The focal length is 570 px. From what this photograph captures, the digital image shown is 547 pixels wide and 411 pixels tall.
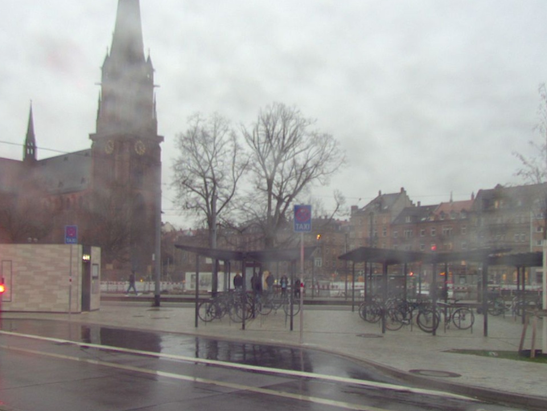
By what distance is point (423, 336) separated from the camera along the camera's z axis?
17.1 m

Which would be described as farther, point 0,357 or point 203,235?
point 203,235

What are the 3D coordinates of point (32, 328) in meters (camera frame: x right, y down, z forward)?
(-9.88, 4.83, 22.22)

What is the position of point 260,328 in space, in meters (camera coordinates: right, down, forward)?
(-0.43, 3.85, 18.03)

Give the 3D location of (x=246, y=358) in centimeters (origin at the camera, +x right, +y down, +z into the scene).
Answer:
(-85, 457, 1720)

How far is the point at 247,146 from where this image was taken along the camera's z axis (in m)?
68.3

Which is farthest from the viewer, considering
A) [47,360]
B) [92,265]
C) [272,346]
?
[92,265]

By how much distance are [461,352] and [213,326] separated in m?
7.80

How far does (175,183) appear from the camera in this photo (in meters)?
62.1

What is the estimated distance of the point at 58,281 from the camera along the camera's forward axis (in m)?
22.4

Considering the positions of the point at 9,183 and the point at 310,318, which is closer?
the point at 310,318

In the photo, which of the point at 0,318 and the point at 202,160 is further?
the point at 202,160

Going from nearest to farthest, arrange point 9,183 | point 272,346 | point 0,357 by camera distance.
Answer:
point 0,357, point 272,346, point 9,183

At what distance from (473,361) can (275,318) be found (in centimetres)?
1201

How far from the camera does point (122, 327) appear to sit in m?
17.2

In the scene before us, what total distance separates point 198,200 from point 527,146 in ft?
168

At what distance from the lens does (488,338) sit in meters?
17.0

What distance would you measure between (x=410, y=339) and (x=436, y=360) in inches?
209

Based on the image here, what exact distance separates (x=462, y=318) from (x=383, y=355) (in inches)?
339

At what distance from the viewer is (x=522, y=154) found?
13360 mm

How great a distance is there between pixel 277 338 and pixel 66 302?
1149 cm

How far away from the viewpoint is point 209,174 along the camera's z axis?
210ft

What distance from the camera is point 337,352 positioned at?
38.5 feet
